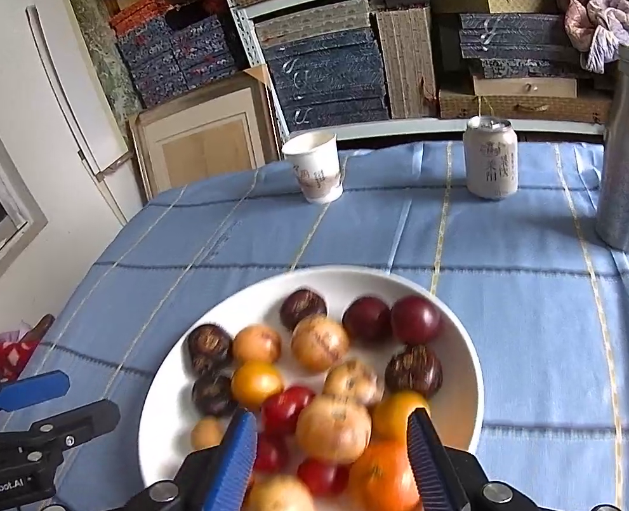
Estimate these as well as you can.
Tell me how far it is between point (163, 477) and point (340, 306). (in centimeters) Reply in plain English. The distance separating point (163, 477) and point (340, 306) is roughly 20.5 centimetres.
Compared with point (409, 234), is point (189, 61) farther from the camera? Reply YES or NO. YES
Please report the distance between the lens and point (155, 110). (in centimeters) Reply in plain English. Relative to the camera, point (155, 110) sits at a depth of 143.5 centimetres.
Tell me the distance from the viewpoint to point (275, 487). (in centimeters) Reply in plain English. The estimated depth of point (275, 487) from the camera is 18.9 centimetres.
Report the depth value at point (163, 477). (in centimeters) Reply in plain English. The z-distance from the camera to point (163, 477) is 23.6 centimetres.
